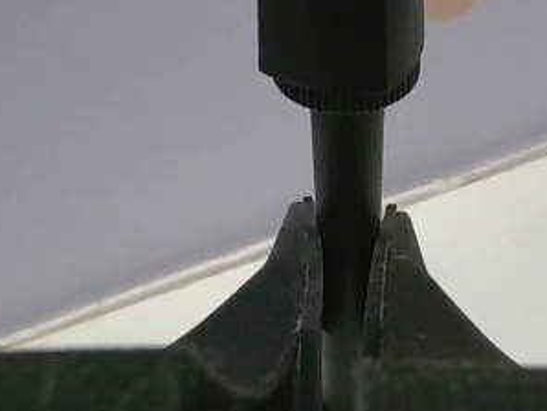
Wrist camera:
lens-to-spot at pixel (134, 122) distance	45.6 centimetres
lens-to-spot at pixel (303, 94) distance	10.6 centimetres
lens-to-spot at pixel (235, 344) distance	8.4 centimetres
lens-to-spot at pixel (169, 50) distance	43.6 centimetres
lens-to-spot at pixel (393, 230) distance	12.9 centimetres
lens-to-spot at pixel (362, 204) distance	12.2 centimetres
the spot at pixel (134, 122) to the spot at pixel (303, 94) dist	36.2 centimetres
